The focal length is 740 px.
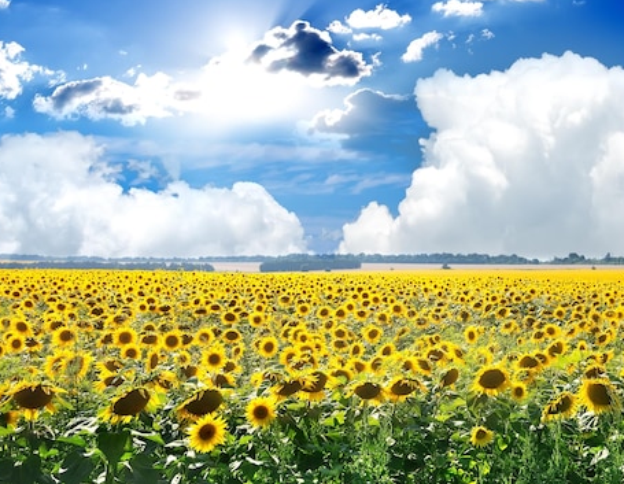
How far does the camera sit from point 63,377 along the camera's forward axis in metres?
6.48

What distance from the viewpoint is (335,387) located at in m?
5.96

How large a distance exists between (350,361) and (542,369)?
5.90 ft

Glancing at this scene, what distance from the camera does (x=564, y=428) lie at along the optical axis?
19.6 feet

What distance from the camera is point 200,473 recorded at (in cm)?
469

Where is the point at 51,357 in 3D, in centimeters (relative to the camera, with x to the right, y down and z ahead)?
(-247, 109, 704)

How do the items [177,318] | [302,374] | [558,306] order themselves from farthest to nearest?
1. [558,306]
2. [177,318]
3. [302,374]

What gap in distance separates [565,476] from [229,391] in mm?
2549

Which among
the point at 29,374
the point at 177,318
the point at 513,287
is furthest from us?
the point at 513,287

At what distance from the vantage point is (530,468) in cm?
528

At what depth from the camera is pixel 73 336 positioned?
952 cm

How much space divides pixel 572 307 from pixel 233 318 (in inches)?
318

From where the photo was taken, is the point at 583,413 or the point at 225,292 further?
the point at 225,292

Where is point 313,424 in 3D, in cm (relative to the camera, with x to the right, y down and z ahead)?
(1, 135, 543)

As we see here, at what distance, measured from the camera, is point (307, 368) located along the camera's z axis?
20.2 feet

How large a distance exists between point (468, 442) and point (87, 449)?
108 inches

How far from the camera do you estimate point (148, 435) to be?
14.6ft

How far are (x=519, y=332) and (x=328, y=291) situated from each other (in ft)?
27.2

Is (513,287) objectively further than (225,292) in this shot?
Yes

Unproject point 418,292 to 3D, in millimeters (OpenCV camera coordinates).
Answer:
(3262, 1555, 22603)

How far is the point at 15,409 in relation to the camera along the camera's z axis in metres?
4.65

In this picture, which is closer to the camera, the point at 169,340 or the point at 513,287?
the point at 169,340

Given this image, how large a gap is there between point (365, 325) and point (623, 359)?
5.61m
